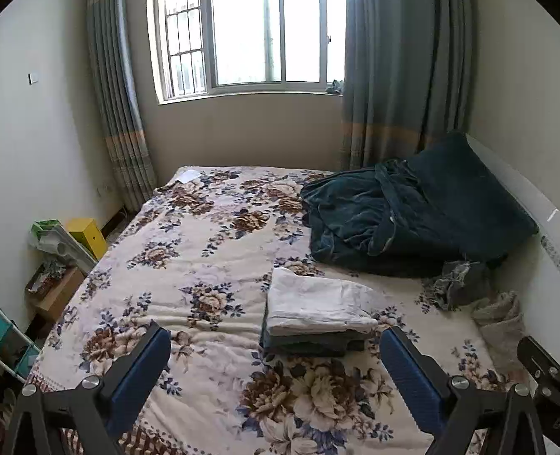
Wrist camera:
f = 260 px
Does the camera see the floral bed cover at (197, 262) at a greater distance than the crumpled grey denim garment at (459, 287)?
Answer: Yes
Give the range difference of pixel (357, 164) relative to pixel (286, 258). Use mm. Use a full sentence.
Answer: The distance from the camera to pixel (357, 164) exceeds that to pixel (286, 258) by 822 millimetres.
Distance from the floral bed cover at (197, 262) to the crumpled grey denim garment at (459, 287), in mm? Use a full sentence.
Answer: As the crow flies, the crumpled grey denim garment at (459, 287) to the floral bed cover at (197, 262) is 998 millimetres.
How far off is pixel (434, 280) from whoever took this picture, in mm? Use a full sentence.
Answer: Pixel (434, 280) sits 866 millimetres from the camera.
